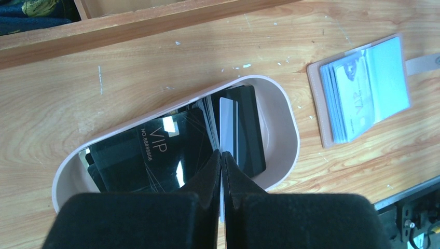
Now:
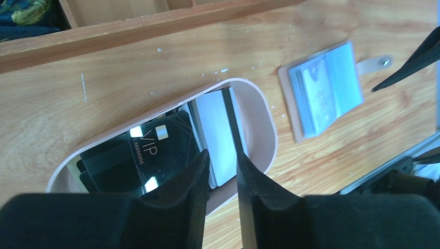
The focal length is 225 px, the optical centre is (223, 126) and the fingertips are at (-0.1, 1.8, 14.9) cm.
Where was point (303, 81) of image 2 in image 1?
[337, 80]
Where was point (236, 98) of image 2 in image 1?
[258, 97]
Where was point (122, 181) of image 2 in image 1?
[129, 177]
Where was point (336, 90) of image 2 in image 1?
[377, 91]
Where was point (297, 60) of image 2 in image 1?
[332, 57]
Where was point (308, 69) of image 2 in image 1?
[344, 66]
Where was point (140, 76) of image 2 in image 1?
[157, 70]
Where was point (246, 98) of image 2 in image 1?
[268, 96]
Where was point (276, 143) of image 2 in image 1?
[298, 147]
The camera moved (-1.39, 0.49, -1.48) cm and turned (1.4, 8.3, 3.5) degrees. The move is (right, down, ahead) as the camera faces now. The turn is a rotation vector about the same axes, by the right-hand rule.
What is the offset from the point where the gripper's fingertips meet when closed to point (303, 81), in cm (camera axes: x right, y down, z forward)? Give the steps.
Same point in image 1: (337, 80)
Lens distortion: small
Corrected for the turn = (337, 80) rotated by (-1.4, -8.3, -3.5) degrees = (296, 83)
Parallax in x = 296 - 303 = -7 px, too small to triangulate
Estimated depth ≈ 27.7 cm
Right of the camera ≈ 9.9 cm
Down from the camera ≈ -5.7 cm
From the fingertips = (right, down, depth) - fingertips = (9.9, -5.7, 27.7) - (-0.1, 1.8, 14.9) = (10.0, -7.5, 12.8) cm
Between the fingers? no
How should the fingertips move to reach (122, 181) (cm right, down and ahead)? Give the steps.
Same point in image 1: (129, 177)
Lens distortion: small
Corrected for the turn = (129, 177) rotated by (-1.4, -8.3, -3.5) degrees = (91, 194)
Parallax in x = 91 - 122 = -31 px
Pixels from centre = 91 - 223 = -132 px
Depth = (focal length × move right - pixels from centre × move ahead) / parallax = (225 × (-1.39) - (-132) × (-1.48)) / (-31) = (-312.75 - 195.36) / (-31) = -508.11 / (-31) = 16.4 cm
Right of the camera = (x - centre x) × depth / focal length = (122 - 223) × 16.4 / 225 = -7.4 cm
Down from the camera = (y - centre y) × depth / focal length = (181 - 126) × 16.4 / 225 = 4.0 cm
From the fingertips = (right, down, depth) - fingertips = (-7.4, 4.0, 16.4) - (-0.1, 1.8, 14.9) = (-7.3, 2.2, 1.5) cm
Between the fingers? no
